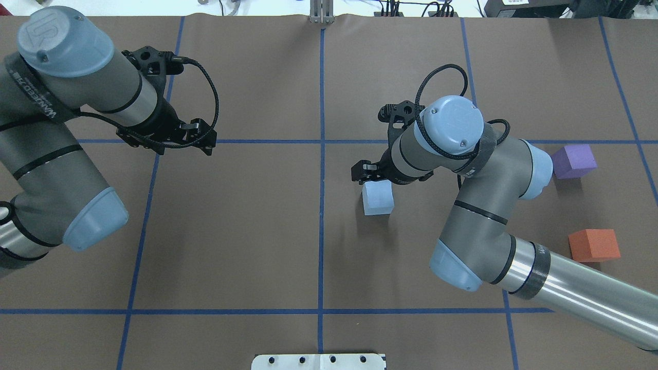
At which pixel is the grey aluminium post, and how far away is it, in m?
(321, 12), 0.991 m
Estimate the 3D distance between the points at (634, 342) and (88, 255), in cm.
98.4
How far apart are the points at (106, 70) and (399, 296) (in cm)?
65.4
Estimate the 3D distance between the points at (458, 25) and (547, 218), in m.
0.59
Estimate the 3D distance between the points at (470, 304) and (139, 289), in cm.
70.4
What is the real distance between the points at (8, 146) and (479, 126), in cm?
53.5
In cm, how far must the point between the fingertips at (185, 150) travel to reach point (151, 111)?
18.3
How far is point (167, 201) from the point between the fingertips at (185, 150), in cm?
21.9
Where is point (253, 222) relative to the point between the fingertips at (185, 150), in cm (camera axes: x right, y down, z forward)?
9.5, 15.0, 14.9
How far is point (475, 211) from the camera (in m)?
0.49
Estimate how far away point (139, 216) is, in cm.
82.4
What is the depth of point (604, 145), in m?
0.90
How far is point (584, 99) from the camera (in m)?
0.95
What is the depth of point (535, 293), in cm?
47.8
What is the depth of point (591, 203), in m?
0.85
